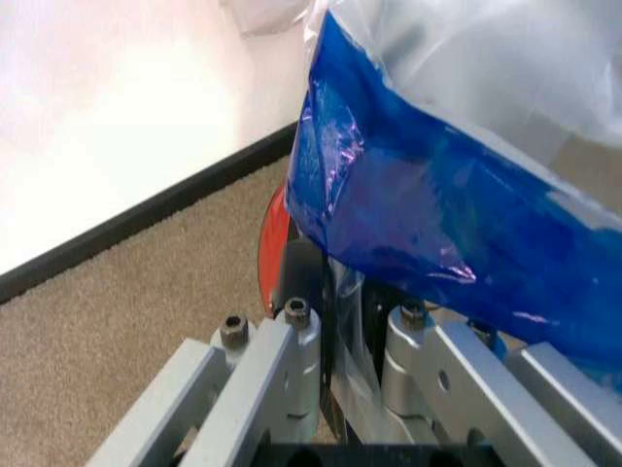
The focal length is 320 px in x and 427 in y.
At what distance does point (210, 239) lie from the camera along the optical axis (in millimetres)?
524

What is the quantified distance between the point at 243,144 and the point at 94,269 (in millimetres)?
299

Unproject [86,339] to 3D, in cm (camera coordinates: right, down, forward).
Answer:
(-35.8, 12.4, 49.8)

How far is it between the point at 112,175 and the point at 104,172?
0.01 m

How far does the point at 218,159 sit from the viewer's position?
0.50 metres

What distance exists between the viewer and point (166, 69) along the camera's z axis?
36.2 centimetres

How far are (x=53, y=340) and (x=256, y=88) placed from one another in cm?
44.4

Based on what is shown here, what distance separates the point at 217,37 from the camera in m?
0.36

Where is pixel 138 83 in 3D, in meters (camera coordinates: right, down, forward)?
(-0.200, -0.133, 0.362)

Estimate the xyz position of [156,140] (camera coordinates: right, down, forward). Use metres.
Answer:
(-0.211, -0.098, 0.430)

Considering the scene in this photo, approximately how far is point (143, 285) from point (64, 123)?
219 mm

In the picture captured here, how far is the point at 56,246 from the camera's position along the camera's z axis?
48.8 cm

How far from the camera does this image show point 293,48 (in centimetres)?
40.3

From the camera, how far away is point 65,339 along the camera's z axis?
19.66 inches

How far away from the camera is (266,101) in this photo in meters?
0.45

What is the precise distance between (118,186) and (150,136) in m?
0.09

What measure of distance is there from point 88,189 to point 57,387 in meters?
0.24

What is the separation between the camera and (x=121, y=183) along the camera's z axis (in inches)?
18.09
